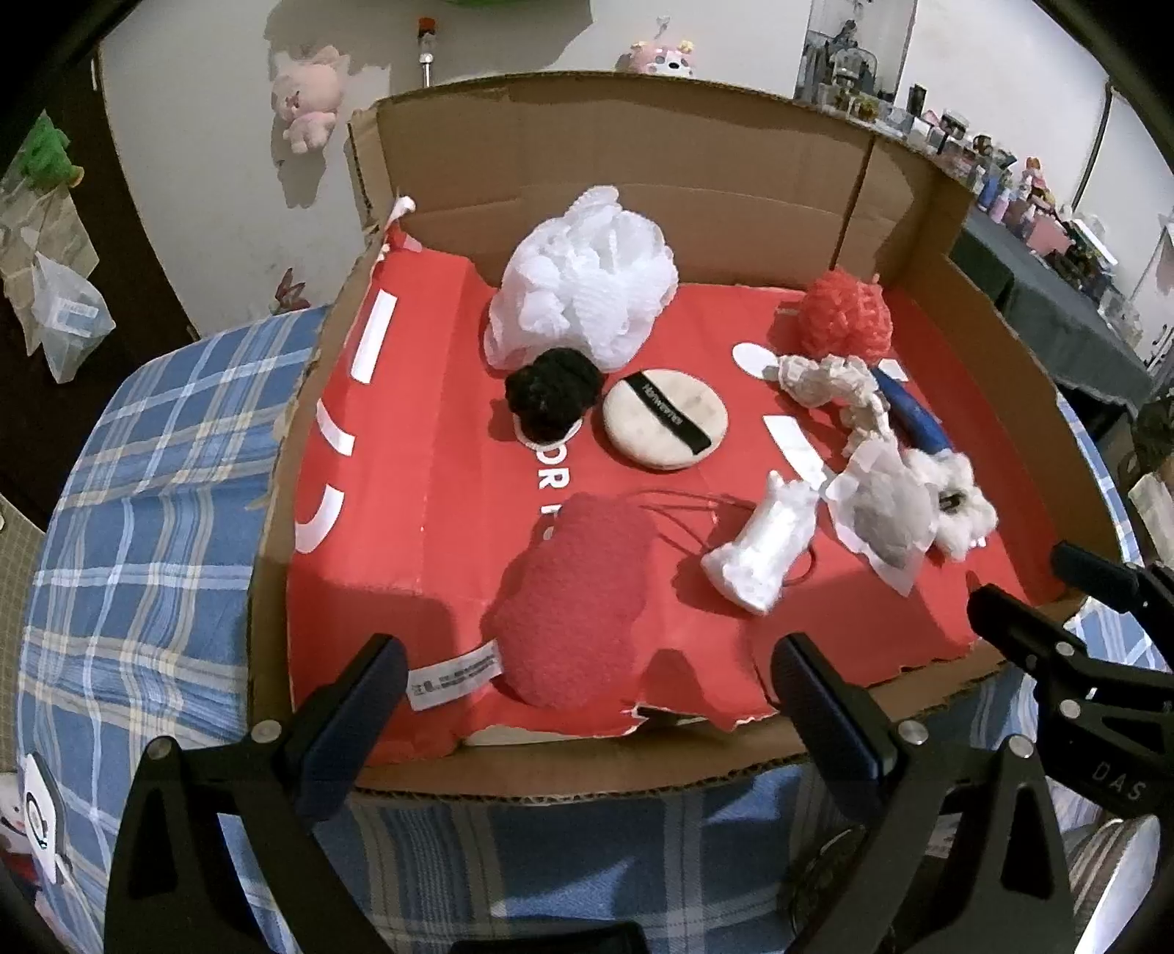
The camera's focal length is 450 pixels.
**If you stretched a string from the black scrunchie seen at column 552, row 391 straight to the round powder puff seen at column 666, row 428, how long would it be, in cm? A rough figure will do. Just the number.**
5

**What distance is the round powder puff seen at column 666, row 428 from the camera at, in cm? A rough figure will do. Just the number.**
18

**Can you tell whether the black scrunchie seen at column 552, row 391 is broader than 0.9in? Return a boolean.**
True

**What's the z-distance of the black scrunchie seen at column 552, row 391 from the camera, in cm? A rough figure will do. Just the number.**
17

